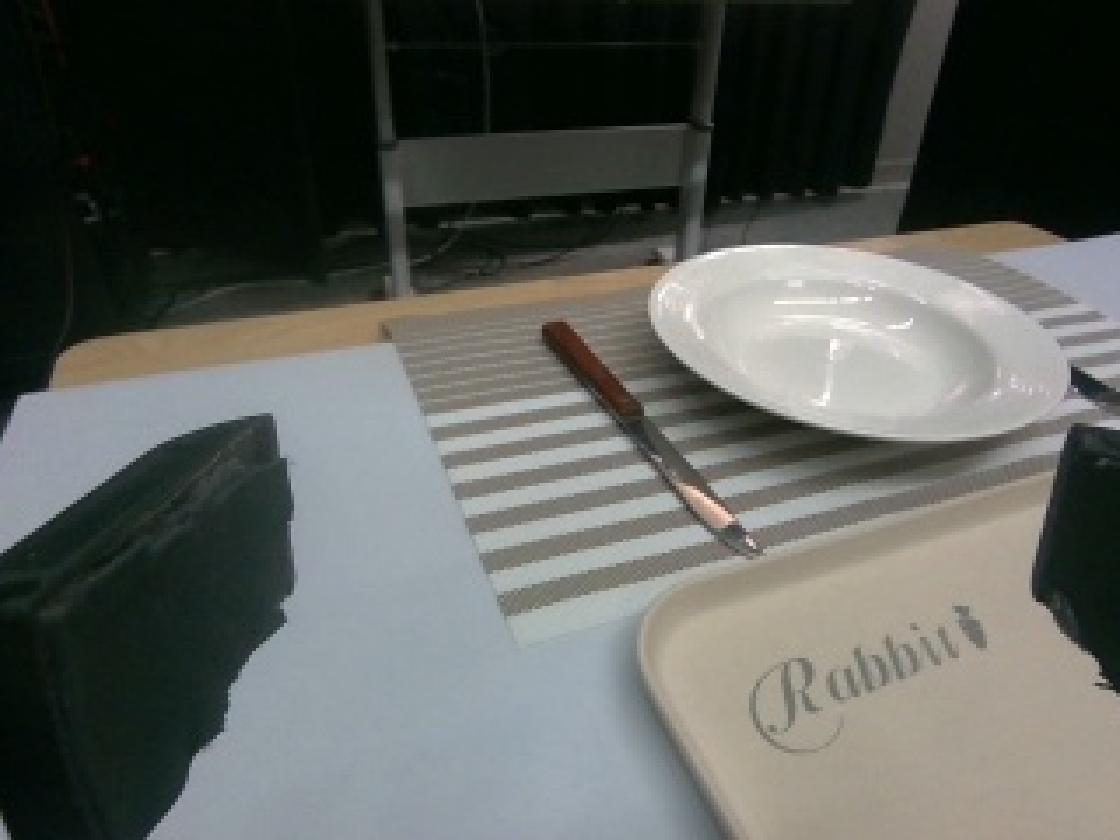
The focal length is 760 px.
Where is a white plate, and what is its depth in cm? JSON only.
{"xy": [841, 337], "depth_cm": 44.7}
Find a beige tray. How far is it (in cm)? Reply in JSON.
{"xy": [964, 740], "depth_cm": 23.6}
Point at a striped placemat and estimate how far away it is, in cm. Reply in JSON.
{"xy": [589, 537], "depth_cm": 30.9}
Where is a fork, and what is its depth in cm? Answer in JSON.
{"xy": [1107, 397], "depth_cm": 41.8}
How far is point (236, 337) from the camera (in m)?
0.467
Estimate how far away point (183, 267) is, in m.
1.947
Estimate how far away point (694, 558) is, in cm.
30.1
